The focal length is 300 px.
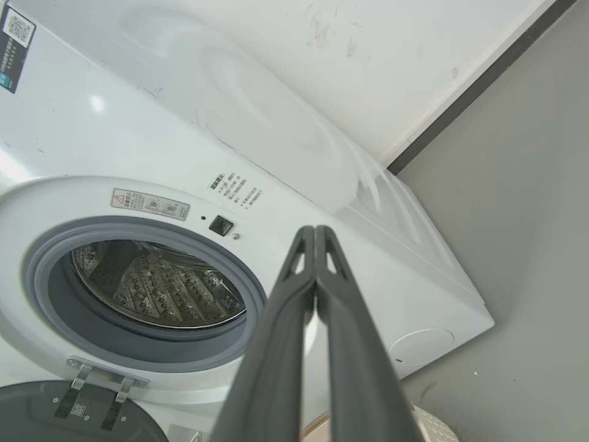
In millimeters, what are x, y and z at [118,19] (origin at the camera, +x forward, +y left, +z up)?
(340, 197, 226)

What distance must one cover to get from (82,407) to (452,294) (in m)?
0.631

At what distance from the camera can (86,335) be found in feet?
1.692

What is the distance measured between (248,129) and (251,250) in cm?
15.1

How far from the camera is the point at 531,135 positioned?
2.091 feet

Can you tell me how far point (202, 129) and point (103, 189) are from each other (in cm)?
14.5

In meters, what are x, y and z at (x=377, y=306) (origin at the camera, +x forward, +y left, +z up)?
(0.441, -0.121, -0.125)

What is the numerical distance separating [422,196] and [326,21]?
1.740ft

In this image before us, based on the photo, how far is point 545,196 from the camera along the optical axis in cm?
54.5

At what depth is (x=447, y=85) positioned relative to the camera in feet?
2.739

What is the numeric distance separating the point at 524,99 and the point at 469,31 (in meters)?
0.233

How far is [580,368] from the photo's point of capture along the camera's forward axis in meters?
0.384

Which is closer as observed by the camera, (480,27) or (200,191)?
(200,191)

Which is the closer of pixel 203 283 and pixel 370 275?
pixel 370 275

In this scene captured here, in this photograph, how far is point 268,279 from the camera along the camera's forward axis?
1.417ft

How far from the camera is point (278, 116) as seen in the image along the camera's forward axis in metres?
0.494

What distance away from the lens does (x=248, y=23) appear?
0.763m

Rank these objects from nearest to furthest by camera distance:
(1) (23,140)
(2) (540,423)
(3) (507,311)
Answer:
(1) (23,140), (2) (540,423), (3) (507,311)

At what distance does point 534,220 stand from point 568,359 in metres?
0.253

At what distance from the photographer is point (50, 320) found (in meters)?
0.475

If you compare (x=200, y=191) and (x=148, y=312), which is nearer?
(x=200, y=191)

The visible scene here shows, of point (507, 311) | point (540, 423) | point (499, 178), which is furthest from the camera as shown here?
point (499, 178)

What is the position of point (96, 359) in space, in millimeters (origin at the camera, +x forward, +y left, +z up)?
(542, 346, -242)
